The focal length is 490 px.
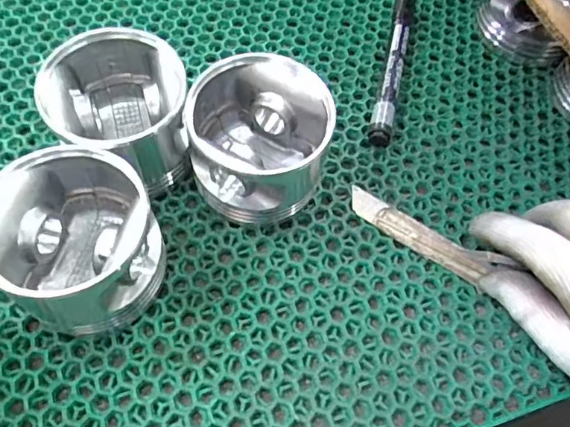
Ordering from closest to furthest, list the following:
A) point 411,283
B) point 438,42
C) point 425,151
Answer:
point 411,283 → point 425,151 → point 438,42

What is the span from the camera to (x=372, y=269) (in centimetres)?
30.2

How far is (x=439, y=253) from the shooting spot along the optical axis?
306 millimetres

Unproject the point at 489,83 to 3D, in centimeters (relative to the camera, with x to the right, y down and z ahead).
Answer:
(15.5, -9.8, 37.4)

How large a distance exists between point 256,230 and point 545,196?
0.196 meters

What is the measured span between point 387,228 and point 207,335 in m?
0.129

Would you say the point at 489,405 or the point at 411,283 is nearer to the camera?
the point at 489,405

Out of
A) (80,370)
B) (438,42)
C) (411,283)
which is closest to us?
(80,370)

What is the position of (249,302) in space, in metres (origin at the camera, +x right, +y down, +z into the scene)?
(-0.021, 0.052, 0.288)

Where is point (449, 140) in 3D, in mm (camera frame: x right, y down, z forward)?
(116, -52, 348)

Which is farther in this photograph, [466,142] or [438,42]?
[438,42]

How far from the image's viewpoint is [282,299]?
289mm

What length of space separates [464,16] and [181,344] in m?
0.336

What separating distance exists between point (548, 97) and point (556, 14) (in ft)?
0.263

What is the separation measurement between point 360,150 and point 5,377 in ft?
0.823

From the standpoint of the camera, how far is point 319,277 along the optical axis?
11.69 inches

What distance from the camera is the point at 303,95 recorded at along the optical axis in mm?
280

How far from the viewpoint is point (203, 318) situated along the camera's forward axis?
0.280 meters

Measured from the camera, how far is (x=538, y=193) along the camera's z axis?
0.334m

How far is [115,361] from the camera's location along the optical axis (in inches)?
10.46

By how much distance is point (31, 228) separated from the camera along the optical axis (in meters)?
0.245

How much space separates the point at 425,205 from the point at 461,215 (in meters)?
0.024
